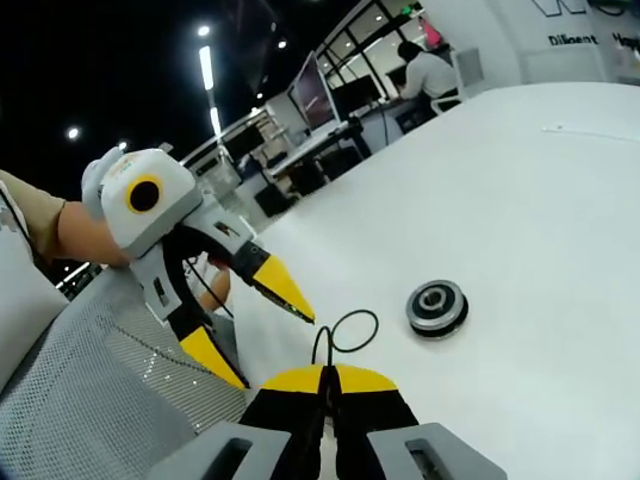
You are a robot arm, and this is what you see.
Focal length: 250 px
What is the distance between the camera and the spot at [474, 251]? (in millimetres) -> 192 millimetres.
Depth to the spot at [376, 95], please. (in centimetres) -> 230 centimetres.
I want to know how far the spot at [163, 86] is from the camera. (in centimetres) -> 230 centimetres.
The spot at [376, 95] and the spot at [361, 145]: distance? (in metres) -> 1.96 metres.
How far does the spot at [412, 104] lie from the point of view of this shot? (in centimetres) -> 174 centimetres.
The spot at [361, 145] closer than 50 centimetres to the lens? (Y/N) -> N.
